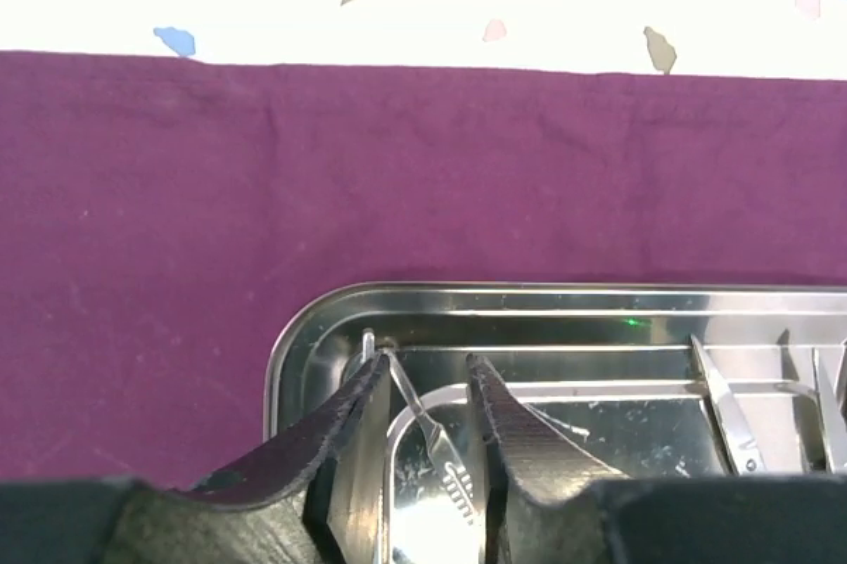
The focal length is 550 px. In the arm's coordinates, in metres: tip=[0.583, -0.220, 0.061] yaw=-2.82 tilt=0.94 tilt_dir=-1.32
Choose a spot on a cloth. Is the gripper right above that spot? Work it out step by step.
Cloth: pixel (186, 201)
Where the gripper would land: (423, 353)
Error right in the picture ~ -0.079 m
Error up in the picture ~ 0.048 m
Picture right, in the arm's axes = (cos(yaw), sin(yaw)) = (cos(-2.82), sin(-2.82)) = (-0.949, -0.316)
Picture up, in the arm's axes = (-sin(yaw), cos(yaw)) = (0.316, -0.949)
Move = error right * picture right + error up * picture up = -0.079 * (-0.949, -0.316) + 0.048 * (0.316, -0.949) = (0.090, -0.021) m
Goal = tip + move = (0.583, -0.220) + (0.090, -0.021) = (0.673, -0.241) m
Length of the move = sqrt(0.090**2 + (-0.021)**2) = 0.092 m
Lined up (within 0.02 m)? 0.092 >= 0.02, so no
